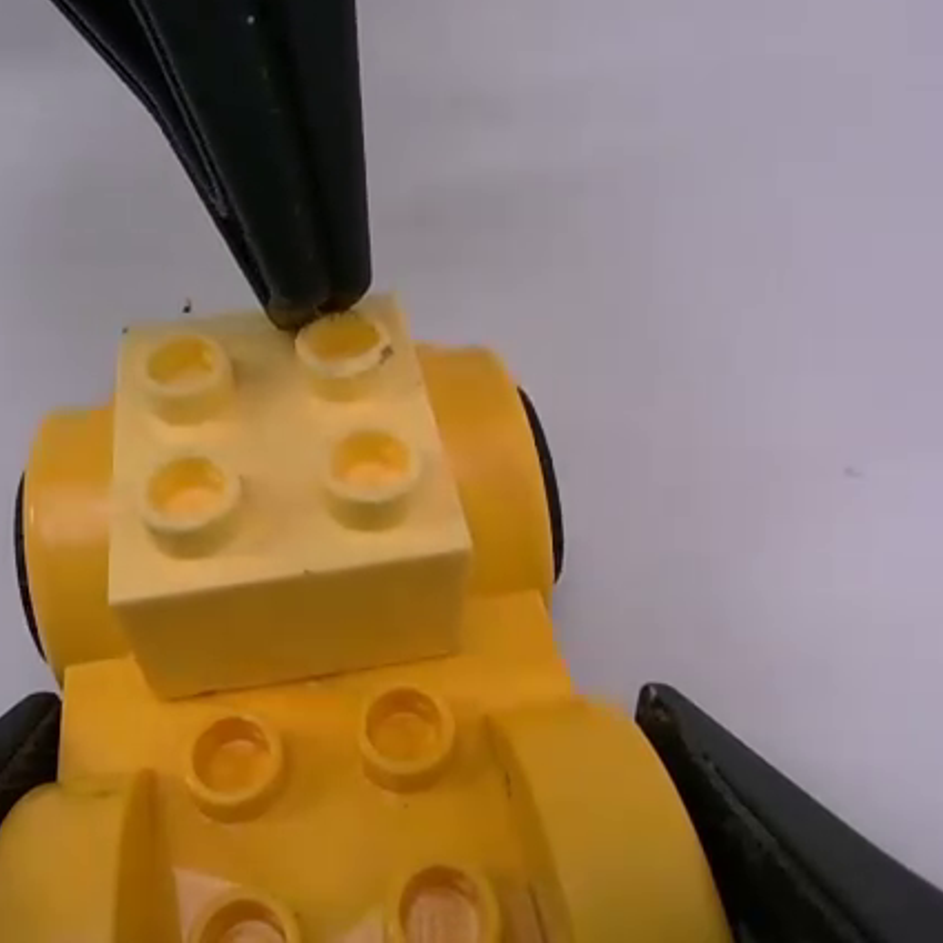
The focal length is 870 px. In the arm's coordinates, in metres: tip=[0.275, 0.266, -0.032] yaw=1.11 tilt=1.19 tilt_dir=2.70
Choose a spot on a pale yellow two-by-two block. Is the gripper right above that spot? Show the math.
Pale yellow two-by-two block: pixel (274, 622)
Spot straight below the gripper: (348, 740)
Offset right in the image ≈ -0.004 m
Offset up in the image ≈ 0.002 m
Image right, in the arm's axes = (cos(yaw), sin(yaw)) = (cos(1.11), sin(1.11)) = (0.445, 0.896)
Image up, in the arm's axes = (-sin(yaw), cos(yaw)) = (-0.896, 0.445)
Move = offset right × image right + offset up × image up = -0.004 × (0.445, 0.896) + 0.002 × (-0.896, 0.445) = (-0.004, -0.003) m
Target = tip + move = (0.275, 0.266) + (-0.004, -0.003) = (0.271, 0.263) m
Distance to move = √((-0.004)² + (-0.003)²) = 0.005 m
Lined up (within 0.02 m)? 0.005 < 0.02, so yes
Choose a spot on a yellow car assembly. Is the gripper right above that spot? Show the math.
Yellow car assembly: pixel (518, 644)
Spot straight below the gripper: (348, 740)
Offset right in the image ≈ 0.019 m
Offset up in the image ≈ 0.005 m
Image right, in the arm's axes = (cos(yaw), sin(yaw)) = (cos(1.11), sin(1.11)) = (0.445, 0.896)
Image up, in the arm's axes = (-sin(yaw), cos(yaw)) = (-0.896, 0.445)
Move = offset right × image right + offset up × image up = 0.019 × (0.445, 0.896) + 0.005 × (-0.896, 0.445) = (0.004, 0.019) m
Target = tip + move = (0.275, 0.266) + (0.004, 0.019) = (0.279, 0.285) m
Distance to move = √(0.004² + 0.019²) = 0.019 m
Lined up (within 0.02 m)? 0.019 < 0.02, so yes
